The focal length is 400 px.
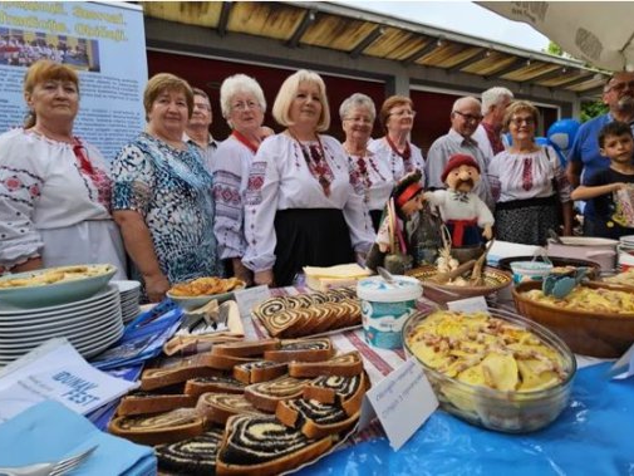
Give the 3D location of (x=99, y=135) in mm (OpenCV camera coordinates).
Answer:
(-1351, -646, 2642)

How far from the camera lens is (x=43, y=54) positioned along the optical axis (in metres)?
2.49

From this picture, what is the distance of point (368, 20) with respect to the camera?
13.6 feet

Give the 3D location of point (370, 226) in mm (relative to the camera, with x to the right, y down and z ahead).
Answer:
(297, -61, 2151)

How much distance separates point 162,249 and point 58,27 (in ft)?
5.62

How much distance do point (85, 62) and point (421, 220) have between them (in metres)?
2.37

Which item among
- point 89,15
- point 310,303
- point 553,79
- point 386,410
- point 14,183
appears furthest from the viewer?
point 553,79

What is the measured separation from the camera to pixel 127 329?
116cm

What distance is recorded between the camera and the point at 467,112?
2.71 metres

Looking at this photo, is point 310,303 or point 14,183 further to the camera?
point 14,183

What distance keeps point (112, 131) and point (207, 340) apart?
86.6 inches

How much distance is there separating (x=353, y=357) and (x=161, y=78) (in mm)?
1618

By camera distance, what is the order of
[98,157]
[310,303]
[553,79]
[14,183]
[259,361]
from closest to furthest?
[259,361] → [310,303] → [14,183] → [98,157] → [553,79]

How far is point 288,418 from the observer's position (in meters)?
0.63

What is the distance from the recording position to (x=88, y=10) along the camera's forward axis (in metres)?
2.59

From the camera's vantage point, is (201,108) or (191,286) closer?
(191,286)

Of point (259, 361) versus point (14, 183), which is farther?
point (14, 183)

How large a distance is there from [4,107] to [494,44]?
17.1ft

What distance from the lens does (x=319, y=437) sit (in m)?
0.60

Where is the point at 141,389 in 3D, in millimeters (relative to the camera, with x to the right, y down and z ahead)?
(-324, 283, 778)

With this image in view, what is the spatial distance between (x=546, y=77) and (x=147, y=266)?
696 cm

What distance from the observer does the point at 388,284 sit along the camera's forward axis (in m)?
0.96

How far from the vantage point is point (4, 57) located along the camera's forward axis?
7.78 ft
